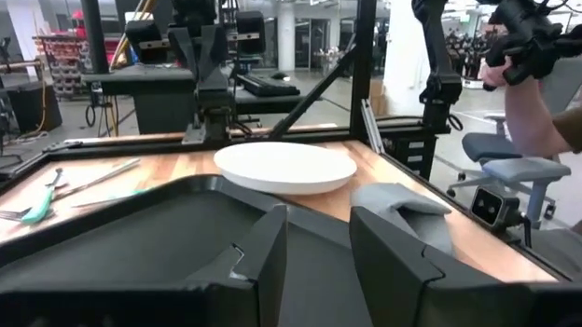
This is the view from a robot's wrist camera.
<question>Say whether the surface at x=390, y=124 is located less than 180 centimetres from the camera that shot this. Write 1 for yes and 0 for no.</question>
<answer>1</answer>
<question>So how far is the surface at x=210, y=190 from the surface at x=466, y=185?</question>
<answer>213.6 centimetres.</answer>
<question>Please report how much more distance separates the camera from the surface at x=6, y=128 than from the surface at x=399, y=283.</question>
<answer>304.5 centimetres.</answer>
<question>whats closer to the camera the surface at x=466, y=185 or the surface at x=19, y=221</question>
<answer>The surface at x=19, y=221.</answer>
<question>How far back from the lens is the surface at x=204, y=90?</question>
<answer>68.2 centimetres.</answer>
